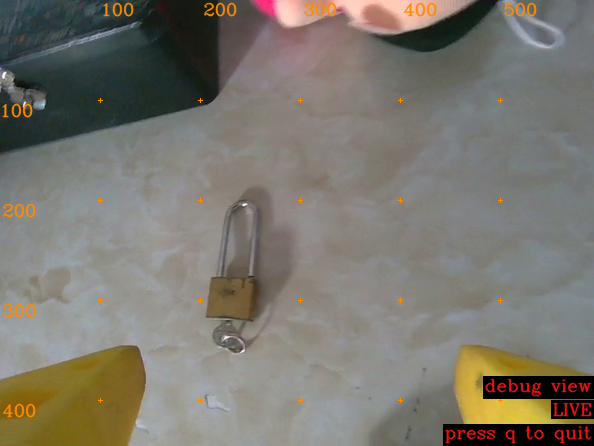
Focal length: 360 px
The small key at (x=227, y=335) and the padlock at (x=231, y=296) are 2.5cm apart.
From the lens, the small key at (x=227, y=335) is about 22.5cm away.
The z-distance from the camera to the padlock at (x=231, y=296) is 22.2cm.
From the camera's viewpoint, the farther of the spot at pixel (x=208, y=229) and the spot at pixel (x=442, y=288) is the spot at pixel (x=208, y=229).
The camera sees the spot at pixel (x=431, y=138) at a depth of 23.0cm.
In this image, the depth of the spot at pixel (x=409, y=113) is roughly 23.8cm.
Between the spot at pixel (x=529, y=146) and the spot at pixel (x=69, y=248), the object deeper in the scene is the spot at pixel (x=69, y=248).
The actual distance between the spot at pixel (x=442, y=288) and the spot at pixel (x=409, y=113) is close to 11.4cm.
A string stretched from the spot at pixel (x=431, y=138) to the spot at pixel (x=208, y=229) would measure 16.0cm.
